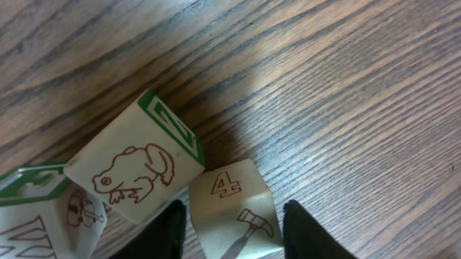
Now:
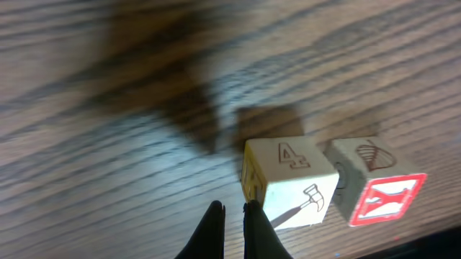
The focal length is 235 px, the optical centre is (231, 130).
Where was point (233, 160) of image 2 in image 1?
out of view
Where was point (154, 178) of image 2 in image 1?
out of view
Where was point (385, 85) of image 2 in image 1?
[448, 236]
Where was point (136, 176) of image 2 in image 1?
out of view
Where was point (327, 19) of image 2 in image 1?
[395, 227]
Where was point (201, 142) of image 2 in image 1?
out of view
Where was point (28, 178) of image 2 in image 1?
out of view
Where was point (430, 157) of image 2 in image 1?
out of view
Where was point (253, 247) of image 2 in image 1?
on the gripper
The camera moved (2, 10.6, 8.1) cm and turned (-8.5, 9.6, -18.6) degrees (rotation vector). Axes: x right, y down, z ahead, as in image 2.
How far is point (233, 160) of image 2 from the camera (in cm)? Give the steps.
Match in image 1: out of view, so can't triangulate
Depth: about 11.4 cm
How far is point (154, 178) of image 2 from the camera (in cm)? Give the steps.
Match in image 1: out of view, so can't triangulate
Depth: about 11.0 cm
